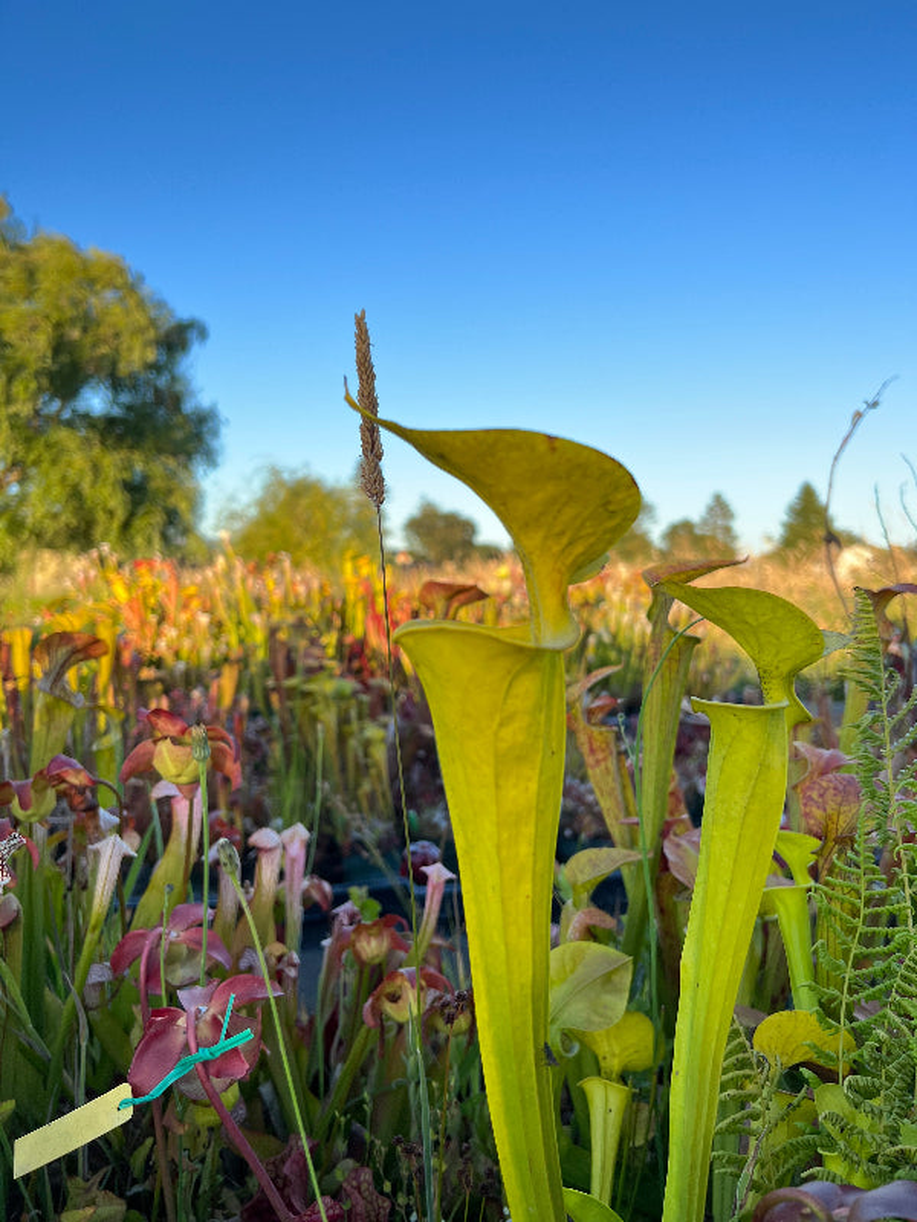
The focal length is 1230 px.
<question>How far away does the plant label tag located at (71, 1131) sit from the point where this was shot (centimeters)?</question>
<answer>around 46.3cm</answer>
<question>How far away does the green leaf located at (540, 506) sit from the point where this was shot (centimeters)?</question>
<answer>around 37.7cm</answer>
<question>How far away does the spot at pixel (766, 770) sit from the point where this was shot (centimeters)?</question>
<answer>around 42.9cm</answer>
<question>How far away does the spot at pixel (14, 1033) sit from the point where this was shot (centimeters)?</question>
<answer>around 61.7cm</answer>
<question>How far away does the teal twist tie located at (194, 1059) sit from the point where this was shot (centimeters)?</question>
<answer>around 46.0cm</answer>
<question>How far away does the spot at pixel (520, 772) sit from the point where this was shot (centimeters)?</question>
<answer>around 41.2cm</answer>
